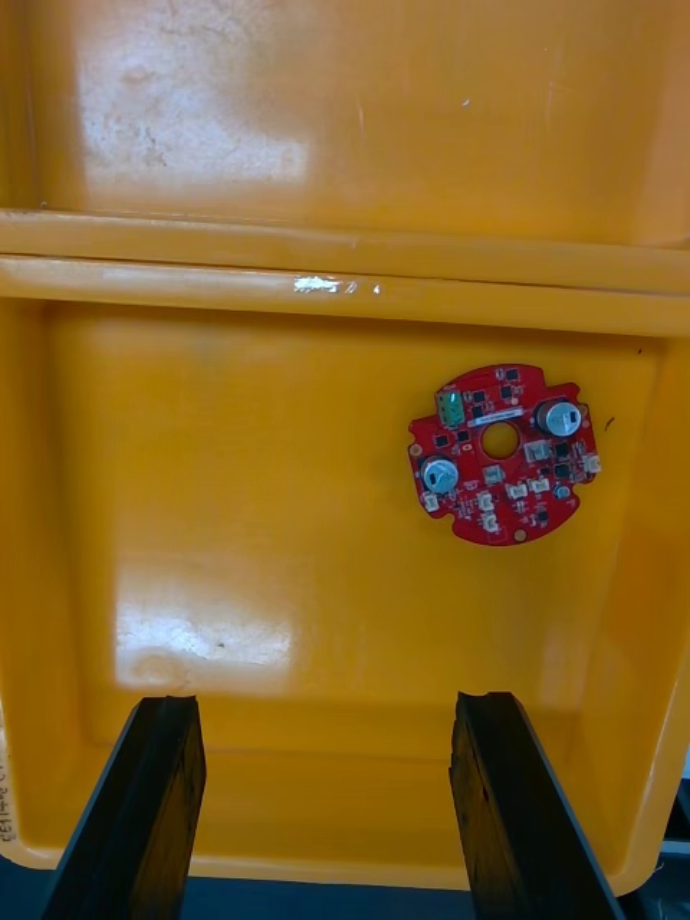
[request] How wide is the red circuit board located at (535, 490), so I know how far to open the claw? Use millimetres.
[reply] Approximately 91 millimeters.
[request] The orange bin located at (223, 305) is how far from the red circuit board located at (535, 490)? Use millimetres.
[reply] Approximately 176 millimeters.
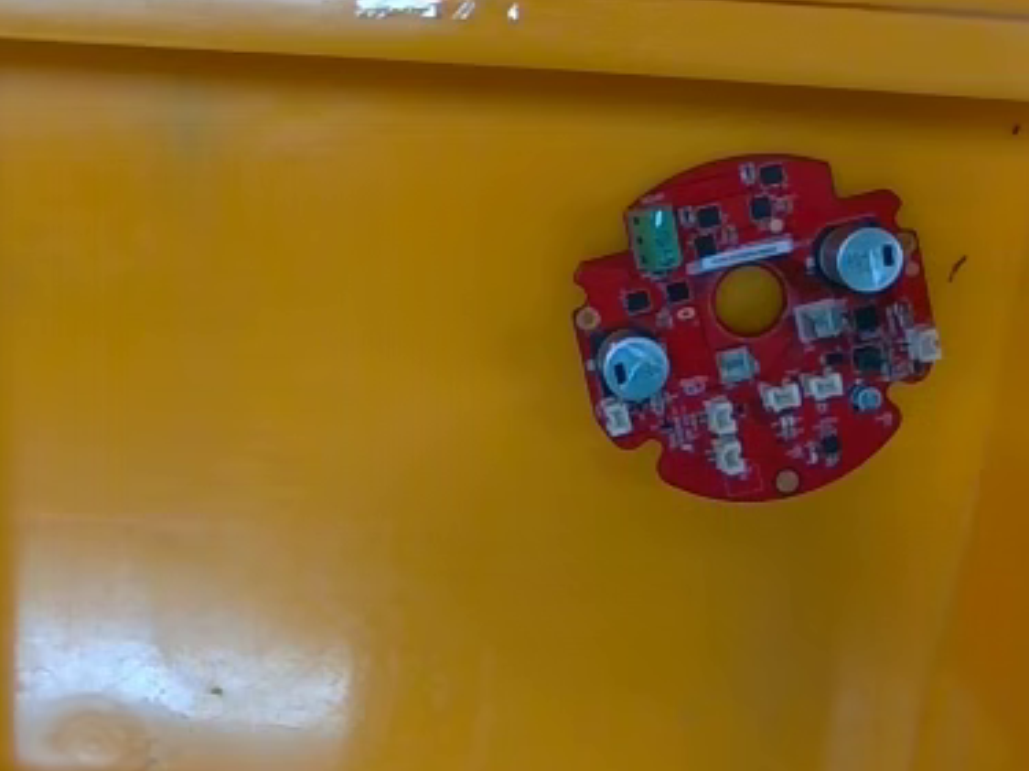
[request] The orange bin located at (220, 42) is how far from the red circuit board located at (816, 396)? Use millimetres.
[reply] Approximately 176 millimeters.
